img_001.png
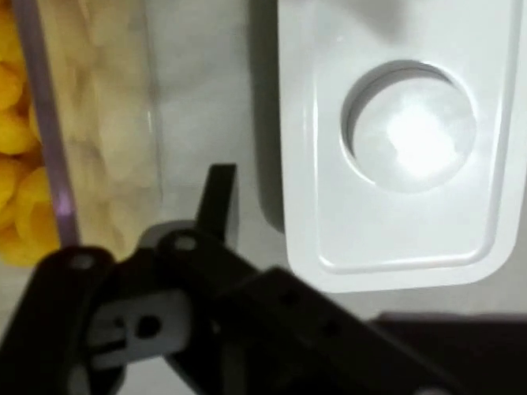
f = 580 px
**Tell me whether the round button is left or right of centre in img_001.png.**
Right.

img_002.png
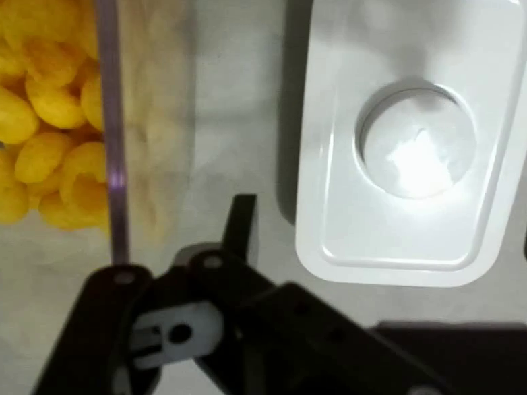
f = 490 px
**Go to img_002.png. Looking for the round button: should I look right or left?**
Right.

